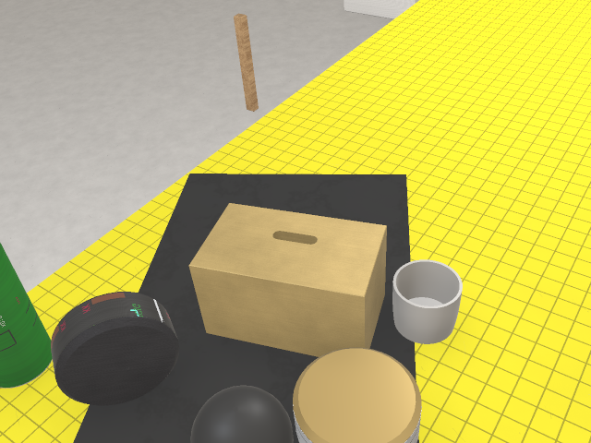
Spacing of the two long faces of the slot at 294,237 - 1 cm
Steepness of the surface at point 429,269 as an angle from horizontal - 90 degrees
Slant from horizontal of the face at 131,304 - 29 degrees
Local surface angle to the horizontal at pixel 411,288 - 87 degrees
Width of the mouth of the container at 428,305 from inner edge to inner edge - 5 cm
